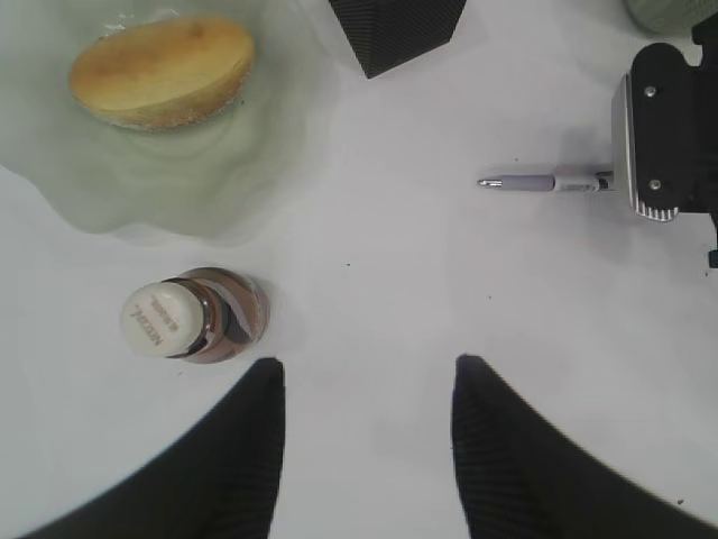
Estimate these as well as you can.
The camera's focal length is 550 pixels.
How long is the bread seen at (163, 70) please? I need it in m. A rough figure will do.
~0.11 meters
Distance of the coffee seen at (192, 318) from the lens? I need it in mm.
~245 millimeters
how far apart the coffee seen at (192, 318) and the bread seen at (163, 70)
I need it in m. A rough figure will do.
~0.18 meters
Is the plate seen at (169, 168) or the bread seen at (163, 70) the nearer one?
the bread
